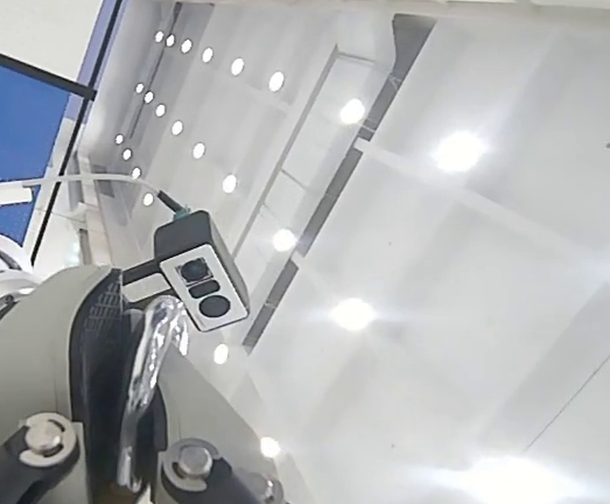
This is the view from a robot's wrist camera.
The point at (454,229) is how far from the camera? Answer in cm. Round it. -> ~465 centimeters
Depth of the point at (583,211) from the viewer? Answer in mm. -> ~4156 millimeters
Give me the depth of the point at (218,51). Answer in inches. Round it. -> ~278 inches
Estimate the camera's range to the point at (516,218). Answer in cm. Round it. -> ~436 centimeters
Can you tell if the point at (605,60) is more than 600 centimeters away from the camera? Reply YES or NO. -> NO
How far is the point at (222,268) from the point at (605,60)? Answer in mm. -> ~4610 millimeters
